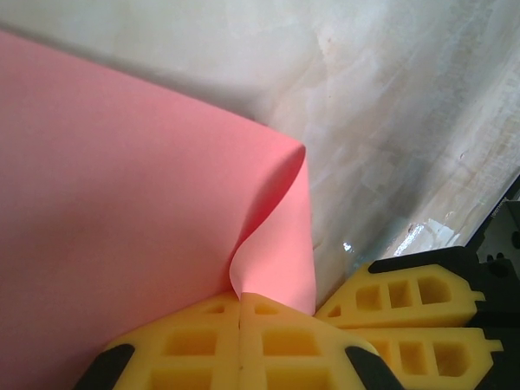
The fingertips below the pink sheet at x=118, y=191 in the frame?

Yes.

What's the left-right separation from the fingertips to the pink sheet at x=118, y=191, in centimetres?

Close to 2.0 centimeters left.

